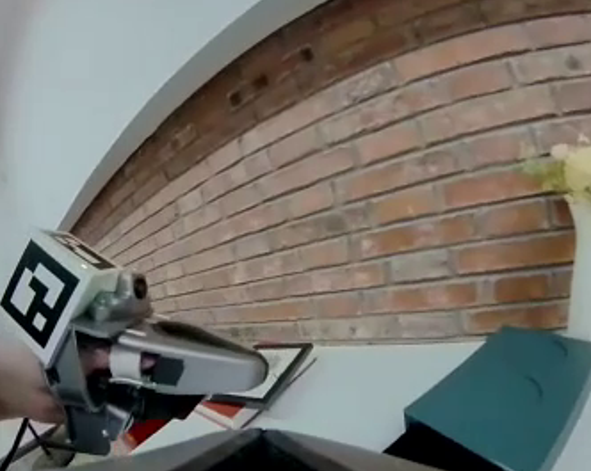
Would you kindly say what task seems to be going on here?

Someone seems to be using a hand-held gripper near items on a white surface, but the exact task isn't clear.

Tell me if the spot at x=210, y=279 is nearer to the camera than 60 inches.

Yes

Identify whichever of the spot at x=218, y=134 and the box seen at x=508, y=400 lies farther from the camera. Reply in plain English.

That would be the spot at x=218, y=134.

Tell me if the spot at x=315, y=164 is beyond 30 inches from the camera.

No

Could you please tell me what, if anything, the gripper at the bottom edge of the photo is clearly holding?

Nothing that can be seen

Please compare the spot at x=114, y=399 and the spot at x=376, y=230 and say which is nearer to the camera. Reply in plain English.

The spot at x=114, y=399 sits closer.

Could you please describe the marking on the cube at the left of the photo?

The white cube has a black square marker with a blocky white pattern inside it.

